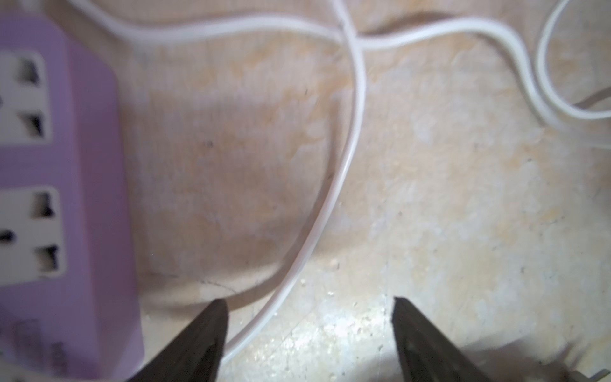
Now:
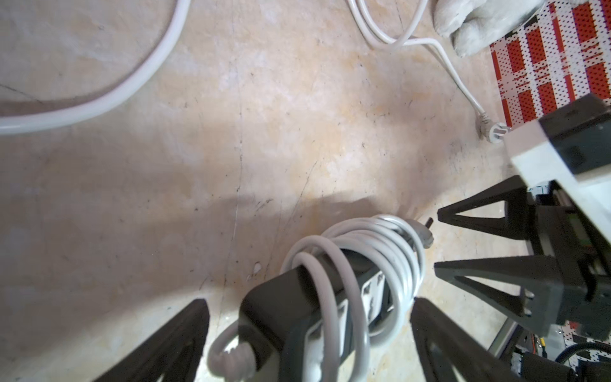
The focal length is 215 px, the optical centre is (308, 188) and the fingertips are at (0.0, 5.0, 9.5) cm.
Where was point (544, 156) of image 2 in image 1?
out of view
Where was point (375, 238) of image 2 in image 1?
out of view
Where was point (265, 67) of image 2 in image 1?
[414, 201]
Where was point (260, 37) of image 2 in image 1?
[411, 165]
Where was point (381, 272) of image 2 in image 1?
out of view
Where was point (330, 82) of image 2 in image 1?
[487, 196]
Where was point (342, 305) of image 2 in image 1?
out of view
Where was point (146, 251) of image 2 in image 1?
out of view
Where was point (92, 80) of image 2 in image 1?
[267, 261]
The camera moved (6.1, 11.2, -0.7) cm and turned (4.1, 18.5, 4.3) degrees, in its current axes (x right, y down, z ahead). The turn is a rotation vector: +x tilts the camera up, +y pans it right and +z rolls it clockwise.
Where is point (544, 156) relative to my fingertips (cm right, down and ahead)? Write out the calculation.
Same point in image 1: out of view, so can't triangulate
Depth by eye ≈ 12.9 cm
Right of the camera = (x − centre x) × depth / focal length = (544 − 308) × 12.9 / 215 = 14.2 cm
Down from the camera = (y − centre y) × depth / focal length = (156 − 188) × 12.9 / 215 = -1.9 cm
From the fingertips = (right, down, depth) − fingertips = (14.2, -1.9, 12.9) − (0.0, 5.0, 9.5) = (14.2, -6.9, 3.4) cm
If I closed now, would that point be between the fingertips? no
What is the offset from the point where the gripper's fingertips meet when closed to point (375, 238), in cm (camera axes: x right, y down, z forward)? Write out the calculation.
Same point in image 1: out of view, so can't triangulate
Depth by eye ≈ 15.4 cm
Right of the camera ≈ 4.8 cm
Down from the camera ≈ 3.4 cm
From the fingertips = (right, down, depth) − fingertips = (4.8, 3.4, 15.4) − (0.0, 5.0, 9.5) = (4.8, -1.6, 5.9) cm
If I closed now, would that point be between the fingertips? no
